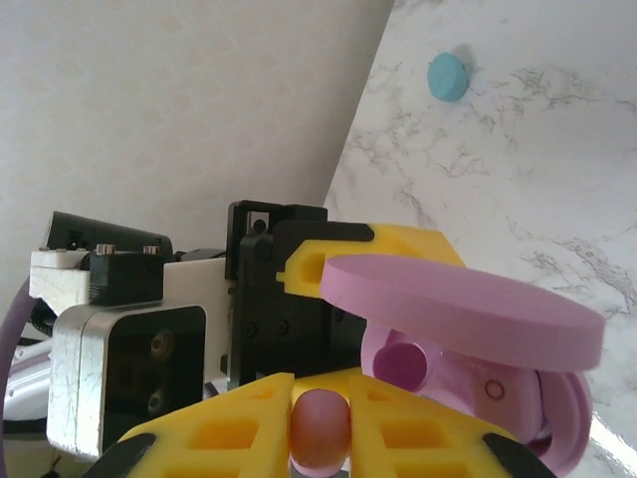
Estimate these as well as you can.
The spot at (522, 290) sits 7.8 cm from the camera.
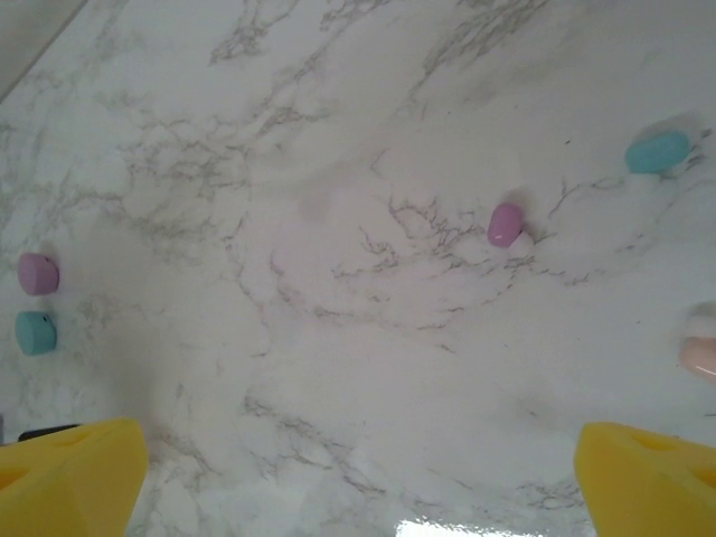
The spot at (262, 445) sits 31.1 cm from the camera.
